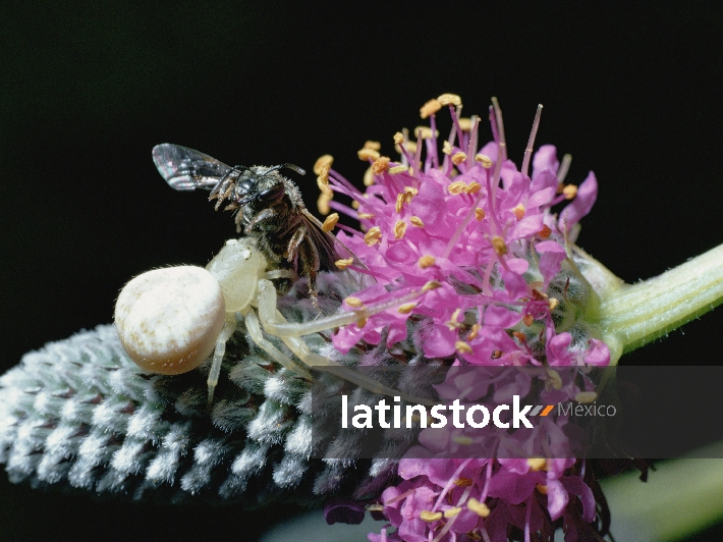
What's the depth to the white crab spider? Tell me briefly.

It's 2.3 in away.

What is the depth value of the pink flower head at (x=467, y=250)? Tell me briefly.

Its depth is about 2.2 in.

